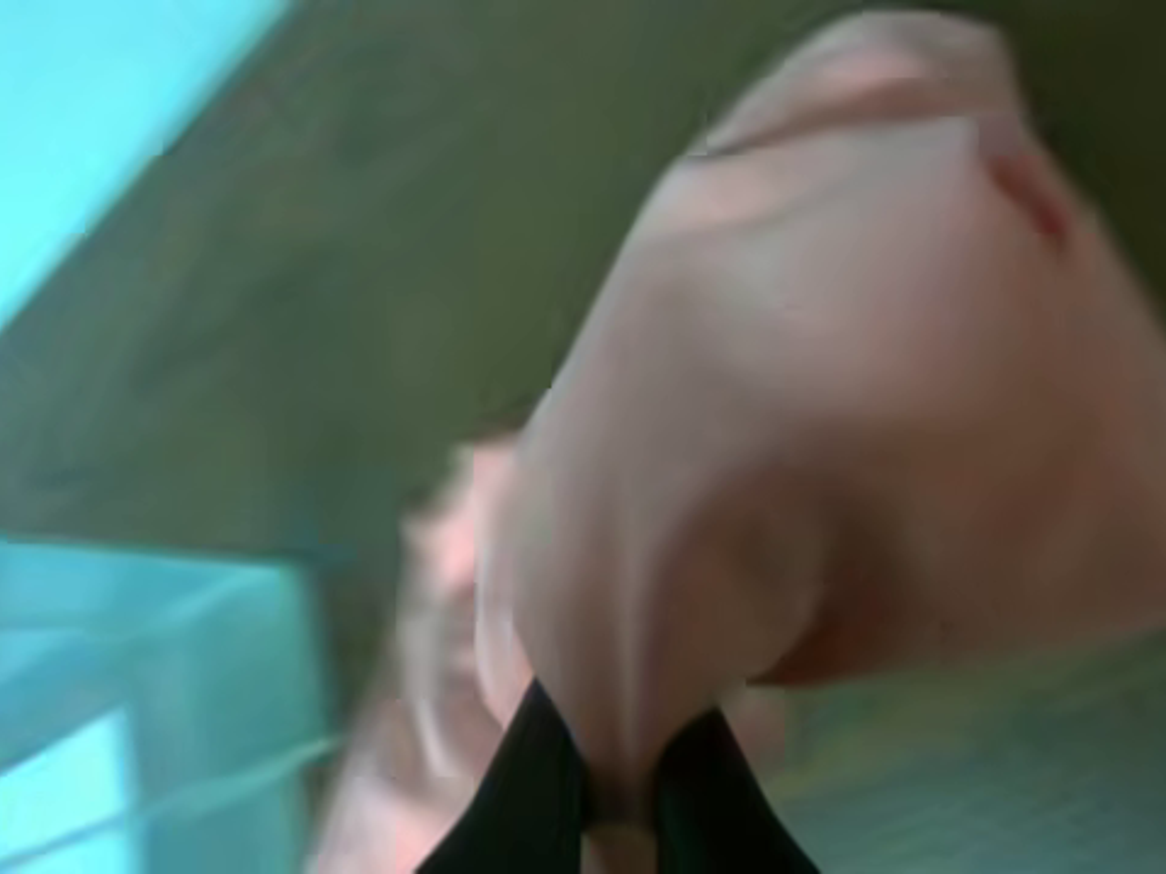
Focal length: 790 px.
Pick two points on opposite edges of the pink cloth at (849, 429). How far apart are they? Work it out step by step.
True span ≈ 19.0 cm
Edges: (479, 659), (1123, 260)
Span in the image = √((1123 − 479)² + (659 − 260)²) = 758 px
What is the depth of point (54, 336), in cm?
40.5
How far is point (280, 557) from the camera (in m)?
0.289
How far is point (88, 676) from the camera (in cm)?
33.4
